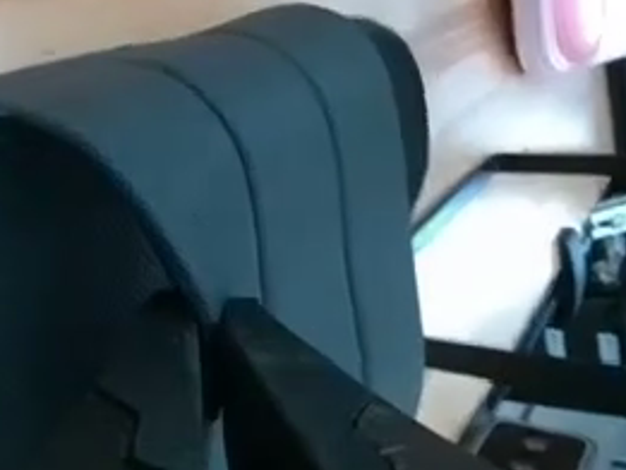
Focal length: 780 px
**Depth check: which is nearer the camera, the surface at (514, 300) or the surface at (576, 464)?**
surface at (576, 464)

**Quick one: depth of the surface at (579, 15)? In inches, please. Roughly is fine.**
18

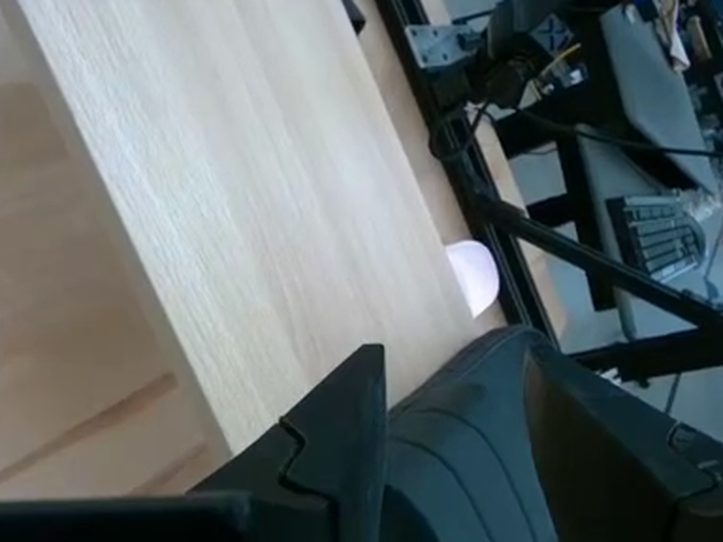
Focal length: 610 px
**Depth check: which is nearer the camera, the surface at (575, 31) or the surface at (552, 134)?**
surface at (575, 31)

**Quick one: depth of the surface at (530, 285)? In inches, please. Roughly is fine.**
30

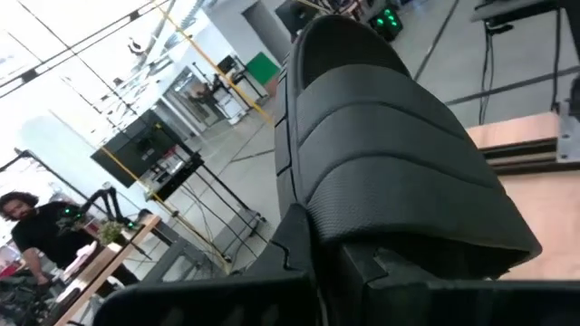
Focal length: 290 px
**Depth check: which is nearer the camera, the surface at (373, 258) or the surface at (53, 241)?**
surface at (373, 258)

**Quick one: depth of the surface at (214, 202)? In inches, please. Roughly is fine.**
139

